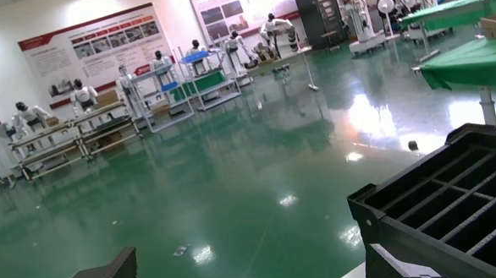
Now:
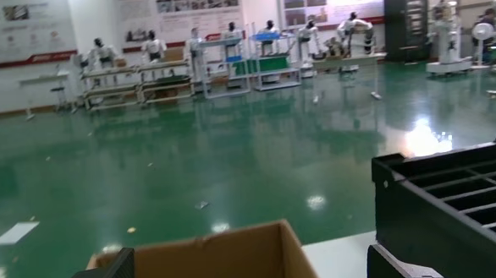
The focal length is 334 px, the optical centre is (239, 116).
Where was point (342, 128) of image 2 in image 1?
[291, 125]
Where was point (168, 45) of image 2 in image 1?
[97, 89]
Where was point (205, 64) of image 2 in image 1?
[142, 99]
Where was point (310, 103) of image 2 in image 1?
[255, 109]
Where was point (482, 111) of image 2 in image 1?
[405, 75]
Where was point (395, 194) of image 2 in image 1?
[380, 231]
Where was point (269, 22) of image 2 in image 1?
[194, 42]
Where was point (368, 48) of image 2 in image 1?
[294, 46]
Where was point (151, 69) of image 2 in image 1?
[88, 119]
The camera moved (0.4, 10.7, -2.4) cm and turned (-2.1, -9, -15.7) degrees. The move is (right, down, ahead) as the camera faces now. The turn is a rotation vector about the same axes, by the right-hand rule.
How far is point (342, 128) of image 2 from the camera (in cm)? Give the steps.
Match in image 1: (291, 125)
Lens distortion: small
Corrected for the turn = (291, 125) rotated by (2.1, 9, 15.7) degrees = (343, 135)
Shift in y = 135 - 128 = 7 px, too small to triangulate
Estimated depth ≈ 374.2 cm
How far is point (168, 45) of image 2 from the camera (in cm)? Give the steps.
Match in image 1: (97, 89)
Lens distortion: small
Corrected for the turn = (97, 89) rotated by (2.1, 9, 15.7) degrees = (168, 50)
Shift in y = 50 - 45 = 5 px, too small to triangulate
Estimated depth ≈ 731.4 cm
